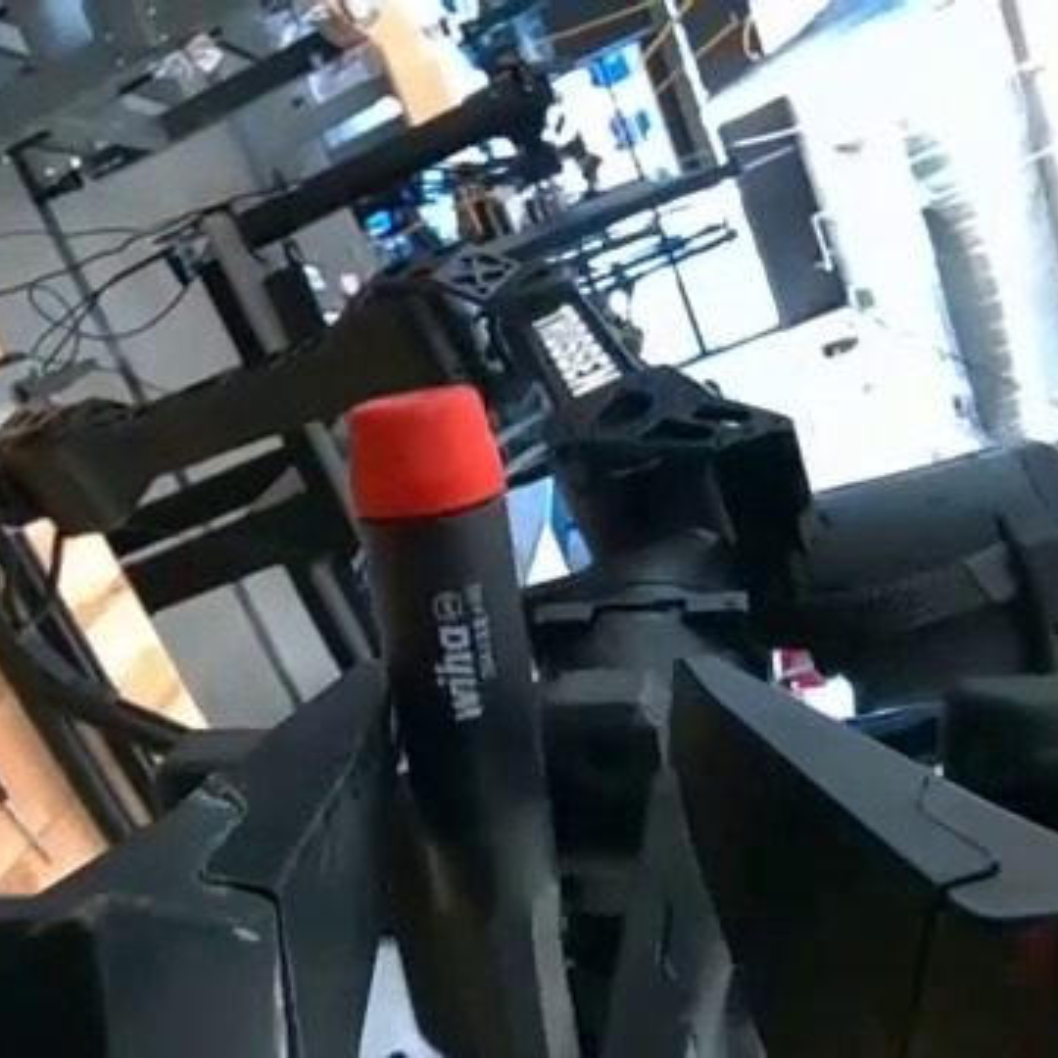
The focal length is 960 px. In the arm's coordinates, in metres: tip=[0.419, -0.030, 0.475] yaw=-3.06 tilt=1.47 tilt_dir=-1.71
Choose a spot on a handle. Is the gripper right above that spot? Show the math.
Handle: pixel (445, 648)
Spot straight below the gripper: left of the picture
Offset right in the picture ≈ -0.018 m (as if seen from straight overhead; perspective puts the point's pixel right of the landing spot)
Offset up in the picture ≈ -0.008 m
Picture right, in the arm's axes = (cos(yaw), sin(yaw)) = (cos(-3.06), sin(-3.06)) = (-0.997, -0.082)
Picture up, in the arm's axes = (-sin(yaw), cos(yaw)) = (0.082, -0.997)
Move = offset right · picture right + offset up · picture up = -0.018 · (-0.997, -0.082) + (-0.008) · (0.082, -0.997) = (0.017, 0.009) m
Goal = tip + move = (0.419, -0.030) + (0.017, 0.009) = (0.436, -0.021) m
Length of the move = √(0.017² + 0.009²) = 0.019 m
Lined up (within 0.02 m)? 0.019 < 0.02, so yes
